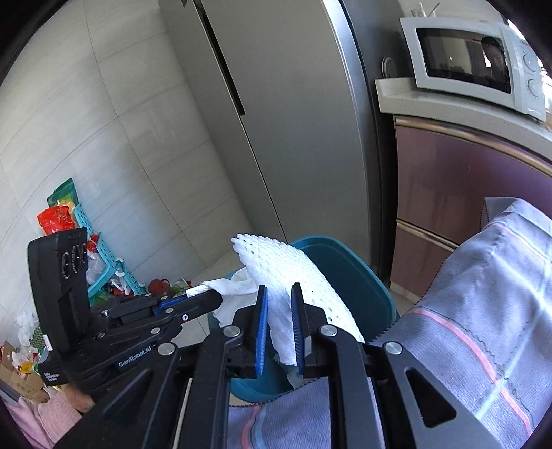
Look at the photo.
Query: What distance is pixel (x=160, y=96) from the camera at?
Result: 779 mm
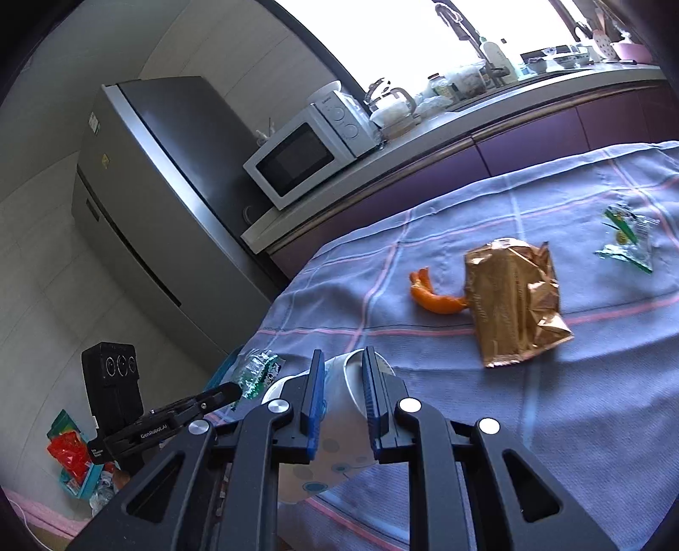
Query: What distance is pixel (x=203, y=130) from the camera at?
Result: 810 mm
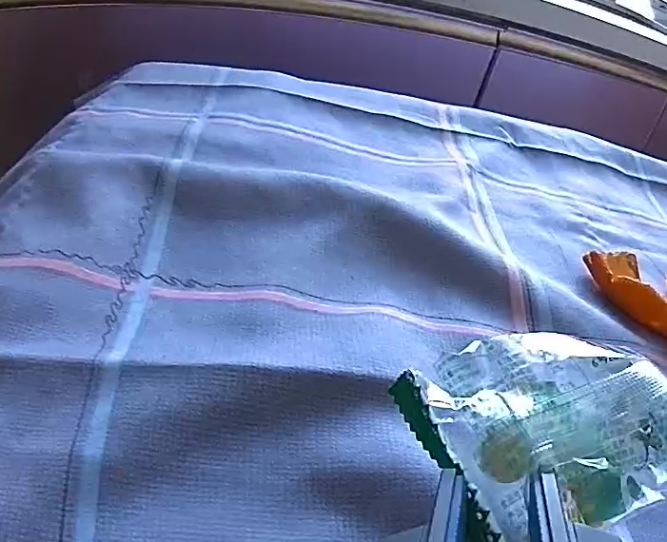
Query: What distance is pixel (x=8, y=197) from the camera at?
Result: 249 mm
